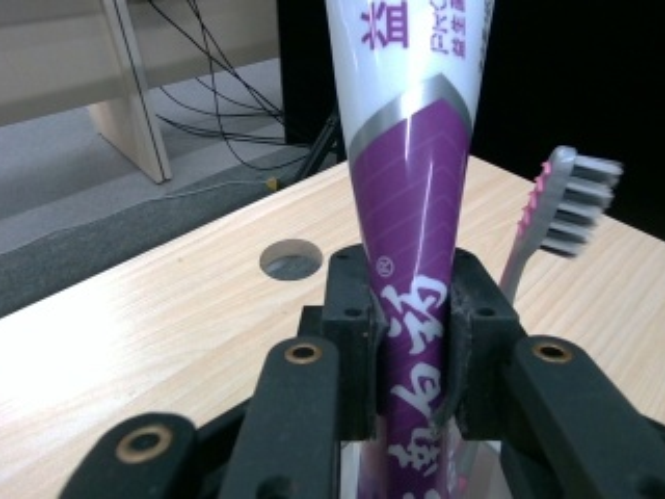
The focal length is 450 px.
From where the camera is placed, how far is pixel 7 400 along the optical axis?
267 mm

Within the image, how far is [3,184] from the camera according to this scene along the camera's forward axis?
5.276 ft

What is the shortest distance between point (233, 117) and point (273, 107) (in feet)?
0.587

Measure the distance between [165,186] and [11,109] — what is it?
474 millimetres

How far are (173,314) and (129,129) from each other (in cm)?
147.3

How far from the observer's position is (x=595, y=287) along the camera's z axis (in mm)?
328

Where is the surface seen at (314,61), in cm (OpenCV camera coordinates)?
(-5.6, -62.8, 151.0)

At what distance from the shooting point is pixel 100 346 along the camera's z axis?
29.5 cm

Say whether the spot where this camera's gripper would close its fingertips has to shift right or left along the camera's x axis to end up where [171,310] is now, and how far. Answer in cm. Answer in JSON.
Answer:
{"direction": "left", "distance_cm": 12.8}

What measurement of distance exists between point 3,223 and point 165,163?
50.4cm

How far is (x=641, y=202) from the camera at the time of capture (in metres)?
0.794

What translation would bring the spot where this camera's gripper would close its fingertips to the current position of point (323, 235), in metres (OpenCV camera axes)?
(-0.025, -0.019, 0.268)

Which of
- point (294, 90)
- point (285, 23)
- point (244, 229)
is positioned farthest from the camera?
point (294, 90)

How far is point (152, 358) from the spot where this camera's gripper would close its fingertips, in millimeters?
225

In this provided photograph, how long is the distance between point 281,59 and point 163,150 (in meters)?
0.522

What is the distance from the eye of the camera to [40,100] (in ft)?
4.189

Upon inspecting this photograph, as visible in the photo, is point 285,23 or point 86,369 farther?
point 285,23

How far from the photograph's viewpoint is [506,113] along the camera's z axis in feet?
3.077

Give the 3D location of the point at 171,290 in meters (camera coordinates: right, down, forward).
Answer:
(-0.115, 0.029, 0.333)

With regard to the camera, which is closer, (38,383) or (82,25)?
(38,383)

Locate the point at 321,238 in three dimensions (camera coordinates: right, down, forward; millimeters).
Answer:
(-9, -10, 379)

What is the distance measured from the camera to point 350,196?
0.426 meters

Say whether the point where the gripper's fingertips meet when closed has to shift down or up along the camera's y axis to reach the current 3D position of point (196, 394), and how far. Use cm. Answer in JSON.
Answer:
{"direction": "down", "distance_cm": 7.7}

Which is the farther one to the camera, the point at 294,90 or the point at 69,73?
the point at 294,90

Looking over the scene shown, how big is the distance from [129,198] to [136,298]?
134.5 cm

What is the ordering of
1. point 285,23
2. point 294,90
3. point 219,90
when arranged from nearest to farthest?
point 285,23, point 294,90, point 219,90

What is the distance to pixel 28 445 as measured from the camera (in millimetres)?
246
